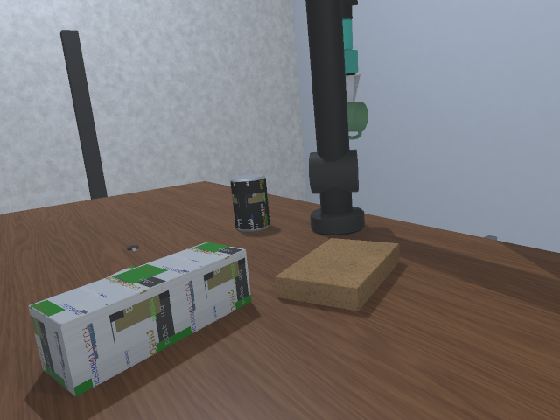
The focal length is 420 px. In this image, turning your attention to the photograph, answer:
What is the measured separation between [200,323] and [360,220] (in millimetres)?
418

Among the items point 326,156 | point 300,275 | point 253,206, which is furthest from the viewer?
point 253,206

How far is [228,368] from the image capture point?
389mm

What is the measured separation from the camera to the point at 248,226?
2.818 feet

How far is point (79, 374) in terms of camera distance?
1.204 ft

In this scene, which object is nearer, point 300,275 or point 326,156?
point 300,275

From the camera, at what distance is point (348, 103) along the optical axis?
3.561ft

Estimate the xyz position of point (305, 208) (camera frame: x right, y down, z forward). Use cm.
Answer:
(6.4, -0.3, 103.2)

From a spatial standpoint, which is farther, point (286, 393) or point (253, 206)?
point (253, 206)

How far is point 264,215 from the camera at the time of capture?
2.848 ft

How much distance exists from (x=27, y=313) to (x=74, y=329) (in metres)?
0.250

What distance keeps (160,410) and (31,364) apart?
0.588 feet

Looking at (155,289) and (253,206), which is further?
(253,206)

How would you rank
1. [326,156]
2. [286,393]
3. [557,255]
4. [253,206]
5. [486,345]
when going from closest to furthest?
[286,393], [486,345], [557,255], [326,156], [253,206]

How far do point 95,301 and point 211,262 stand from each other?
129 millimetres

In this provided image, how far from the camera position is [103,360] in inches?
15.10

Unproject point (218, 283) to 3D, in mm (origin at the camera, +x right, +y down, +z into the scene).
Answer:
(-71, 85, 483)

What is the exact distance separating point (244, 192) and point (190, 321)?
41.9 centimetres

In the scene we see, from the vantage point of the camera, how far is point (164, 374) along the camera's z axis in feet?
1.280

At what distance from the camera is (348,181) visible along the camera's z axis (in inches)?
30.22

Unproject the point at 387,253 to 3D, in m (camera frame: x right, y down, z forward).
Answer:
(0.147, 0.060, 0.575)

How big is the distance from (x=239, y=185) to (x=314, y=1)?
0.362 m

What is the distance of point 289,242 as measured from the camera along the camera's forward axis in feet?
2.505
